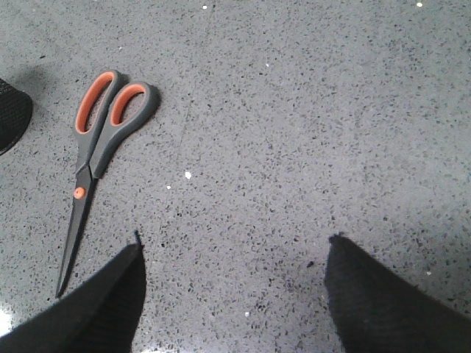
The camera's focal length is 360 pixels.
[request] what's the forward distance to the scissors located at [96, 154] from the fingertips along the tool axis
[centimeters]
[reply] Approximately 19.3 centimeters.
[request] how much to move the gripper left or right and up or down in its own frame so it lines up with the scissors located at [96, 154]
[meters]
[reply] Left by 0.117 meters, down by 0.025 meters.
